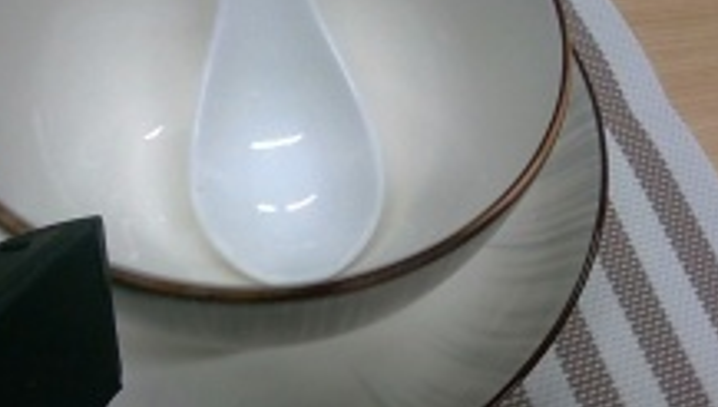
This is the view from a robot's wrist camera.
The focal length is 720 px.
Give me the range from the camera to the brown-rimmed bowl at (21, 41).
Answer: 14.6 centimetres
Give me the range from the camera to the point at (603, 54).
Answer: 23.3 centimetres
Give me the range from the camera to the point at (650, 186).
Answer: 20.8 centimetres
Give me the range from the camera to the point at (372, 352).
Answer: 16.8 centimetres
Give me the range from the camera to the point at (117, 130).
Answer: 16.2 centimetres
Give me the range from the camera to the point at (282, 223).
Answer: 16.3 centimetres
